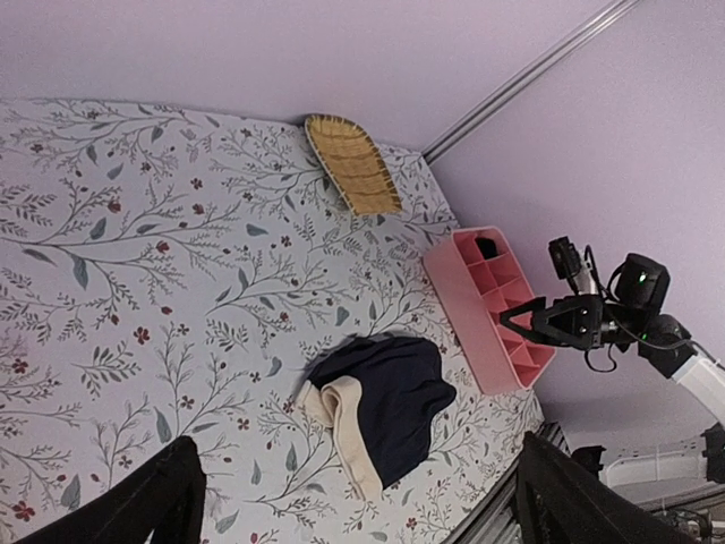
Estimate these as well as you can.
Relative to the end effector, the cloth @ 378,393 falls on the right.
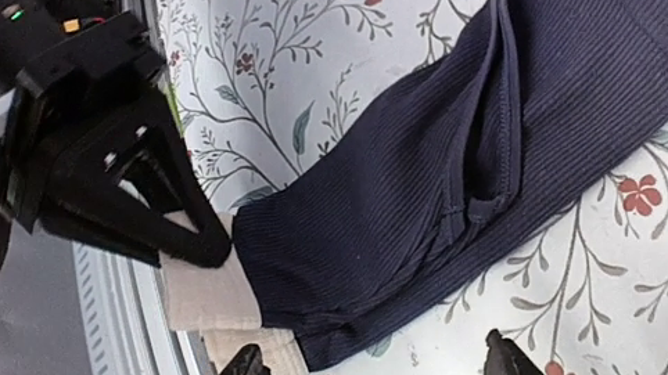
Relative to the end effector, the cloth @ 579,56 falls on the right.
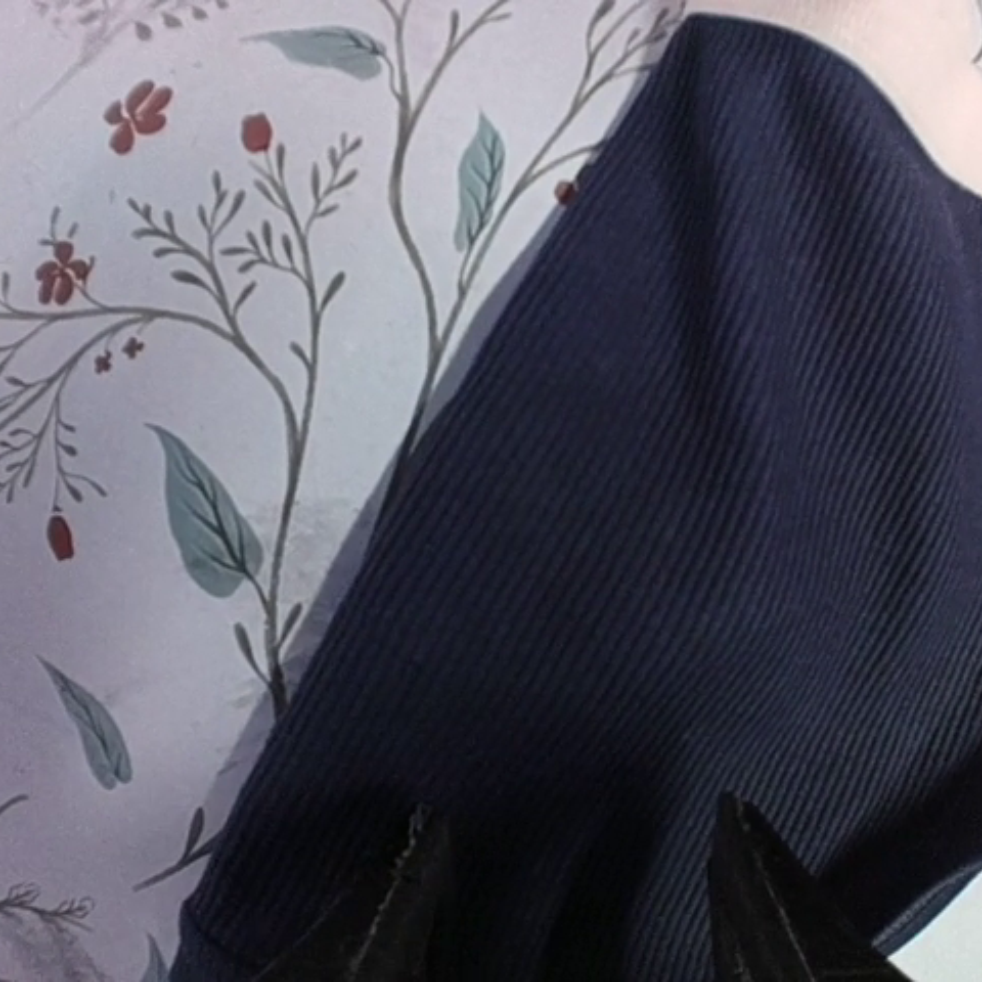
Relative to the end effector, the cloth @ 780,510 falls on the right.
